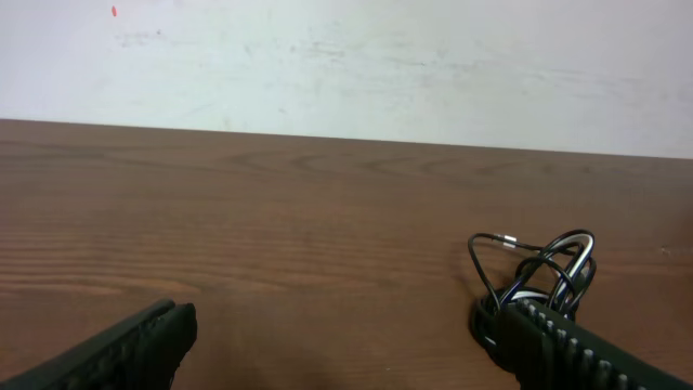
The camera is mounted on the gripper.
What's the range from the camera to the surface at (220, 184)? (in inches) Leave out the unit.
17.7
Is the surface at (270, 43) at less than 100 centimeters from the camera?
Yep.
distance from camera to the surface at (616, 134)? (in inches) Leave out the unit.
28.7
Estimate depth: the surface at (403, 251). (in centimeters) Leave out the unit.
38.6
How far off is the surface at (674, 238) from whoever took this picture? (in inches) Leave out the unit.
19.0
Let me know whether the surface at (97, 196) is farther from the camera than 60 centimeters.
Nope.
